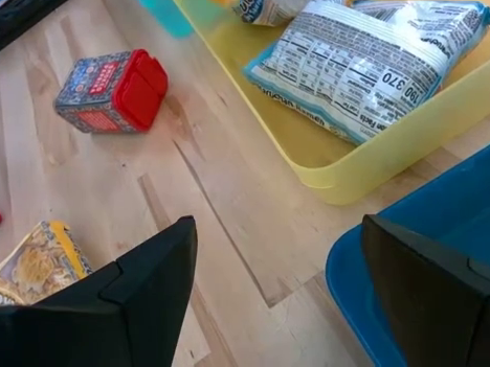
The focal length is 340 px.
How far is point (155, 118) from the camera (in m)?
0.319
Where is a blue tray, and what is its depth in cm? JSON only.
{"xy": [476, 209], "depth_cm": 17.7}
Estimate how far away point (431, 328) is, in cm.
7.7
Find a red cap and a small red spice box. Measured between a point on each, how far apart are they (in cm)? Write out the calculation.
Red cap: at (138, 94), depth ≈ 29.6 cm
Small red spice box: at (108, 100), depth ≈ 28.1 cm
Difference across the image ≈ 2.2 cm
Depth difference = 29.6 - 28.1 = 1.5 cm
Total distance = sqrt(difference across the image^2 + depth difference^2) = sqrt(2.2^2 + 1.5^2) = 2.7 cm
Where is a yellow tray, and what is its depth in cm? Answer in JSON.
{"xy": [341, 168], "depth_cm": 16.1}
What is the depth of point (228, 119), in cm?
28.5
